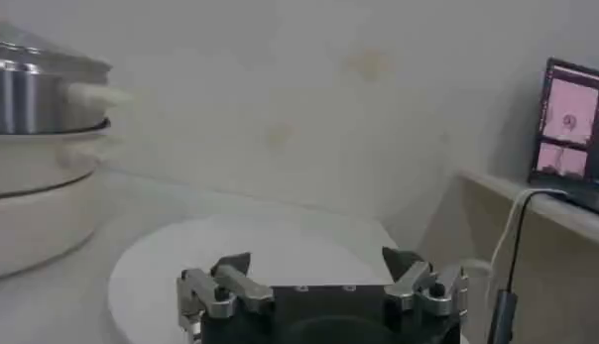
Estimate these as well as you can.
**Does the camera see the monitor seen at (580, 126) at a greater distance than the plate seen at (281, 255)? Write 1 for yes and 0 for no.**
1

**How far does the camera sit from the surface at (498, 168), in m?**
roughly 0.727m

**which of the surface at (272, 263) and the surface at (463, 61) does the camera see from farther away**
the surface at (463, 61)

**Are the camera and the surface at (561, 165) separated by more than 0.5m? Write 1 for yes and 0 for no.**
1

